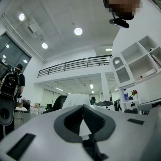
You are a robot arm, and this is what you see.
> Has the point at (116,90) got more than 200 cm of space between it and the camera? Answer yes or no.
yes
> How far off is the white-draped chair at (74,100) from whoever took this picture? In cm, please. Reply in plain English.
Seen from the camera, the white-draped chair at (74,100) lies at a depth of 41 cm.
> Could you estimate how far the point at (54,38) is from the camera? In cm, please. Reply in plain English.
From the viewpoint of this photo, the point at (54,38) is 308 cm away.
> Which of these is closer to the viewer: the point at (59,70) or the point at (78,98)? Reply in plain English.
Between the point at (59,70) and the point at (78,98), the one closer to the camera is the point at (78,98).
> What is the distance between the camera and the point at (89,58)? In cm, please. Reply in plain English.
Seen from the camera, the point at (89,58) lies at a depth of 318 cm.
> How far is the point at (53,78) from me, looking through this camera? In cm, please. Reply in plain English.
In this image, the depth of the point at (53,78) is roughly 310 cm.
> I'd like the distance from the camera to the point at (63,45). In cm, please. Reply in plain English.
In this image, the depth of the point at (63,45) is roughly 371 cm.
